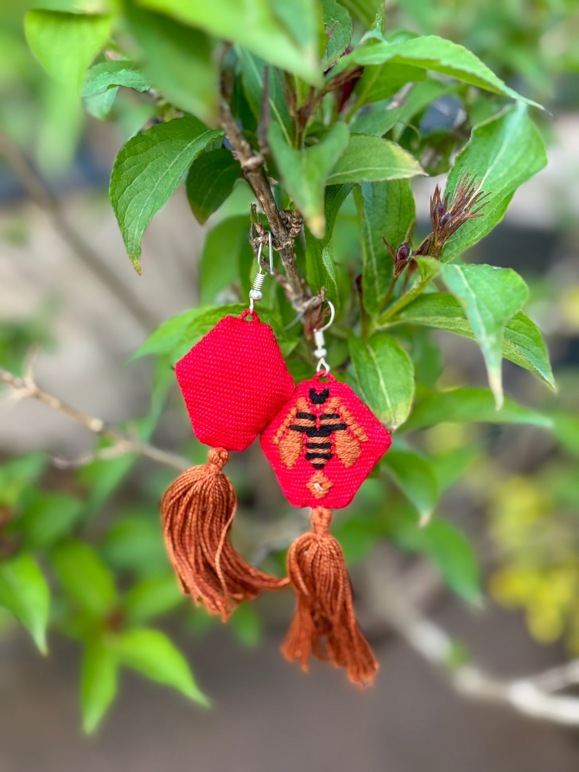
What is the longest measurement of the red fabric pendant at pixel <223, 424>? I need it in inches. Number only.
2.9

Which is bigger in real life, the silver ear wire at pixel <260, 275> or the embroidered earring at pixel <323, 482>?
embroidered earring

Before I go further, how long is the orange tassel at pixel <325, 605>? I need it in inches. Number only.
1.9

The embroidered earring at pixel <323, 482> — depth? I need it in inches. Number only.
8.0

